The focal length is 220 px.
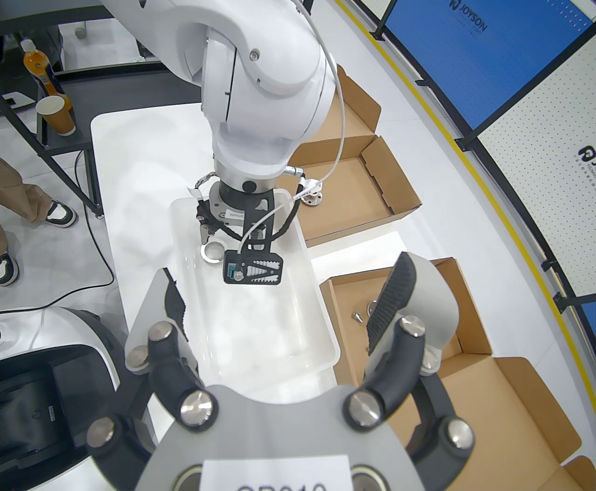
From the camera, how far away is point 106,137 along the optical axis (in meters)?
0.436

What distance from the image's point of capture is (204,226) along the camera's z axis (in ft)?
1.095

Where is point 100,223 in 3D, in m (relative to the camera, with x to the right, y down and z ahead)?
(-0.844, -0.091, 0.983)

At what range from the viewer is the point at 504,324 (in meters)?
1.297

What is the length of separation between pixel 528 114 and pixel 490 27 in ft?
2.102

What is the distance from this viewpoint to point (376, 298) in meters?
0.463

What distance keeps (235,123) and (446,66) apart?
234.5 centimetres

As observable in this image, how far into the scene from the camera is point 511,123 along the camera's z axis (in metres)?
1.454

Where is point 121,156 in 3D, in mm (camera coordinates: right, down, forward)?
(-332, -173, 432)

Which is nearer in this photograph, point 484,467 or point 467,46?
point 484,467

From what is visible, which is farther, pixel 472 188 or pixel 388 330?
pixel 472 188

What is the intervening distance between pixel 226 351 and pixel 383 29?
9.261 feet

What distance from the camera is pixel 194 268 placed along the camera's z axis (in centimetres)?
39.8

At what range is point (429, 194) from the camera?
1.504 m

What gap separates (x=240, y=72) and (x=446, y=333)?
0.183 meters

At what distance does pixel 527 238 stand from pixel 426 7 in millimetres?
1964

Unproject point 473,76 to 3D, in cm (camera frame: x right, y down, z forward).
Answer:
(136.3, -124.5, 152.2)

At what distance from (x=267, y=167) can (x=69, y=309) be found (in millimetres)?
745

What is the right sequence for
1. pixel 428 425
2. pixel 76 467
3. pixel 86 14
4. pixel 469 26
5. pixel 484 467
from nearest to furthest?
pixel 428 425 → pixel 484 467 → pixel 76 467 → pixel 86 14 → pixel 469 26

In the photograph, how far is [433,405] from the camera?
0.066m

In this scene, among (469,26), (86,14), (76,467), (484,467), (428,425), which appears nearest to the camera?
(428,425)

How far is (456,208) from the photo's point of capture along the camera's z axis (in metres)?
1.529

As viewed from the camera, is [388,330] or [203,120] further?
[203,120]
